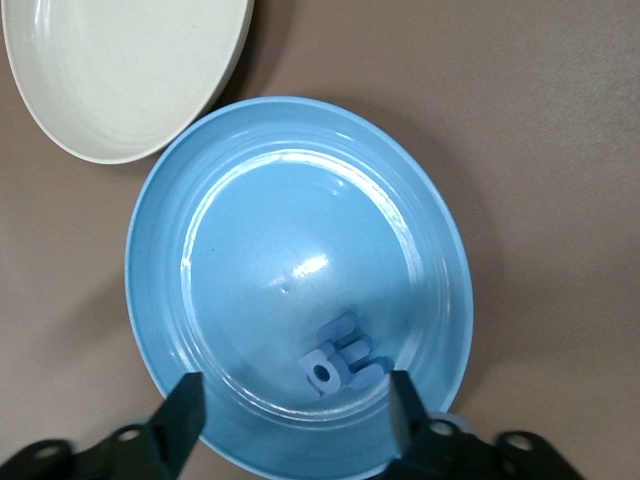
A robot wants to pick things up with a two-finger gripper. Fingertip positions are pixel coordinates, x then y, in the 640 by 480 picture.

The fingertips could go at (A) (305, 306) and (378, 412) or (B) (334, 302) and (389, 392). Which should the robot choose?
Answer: A

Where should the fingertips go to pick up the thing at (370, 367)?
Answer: [[309, 308], [365, 410]]

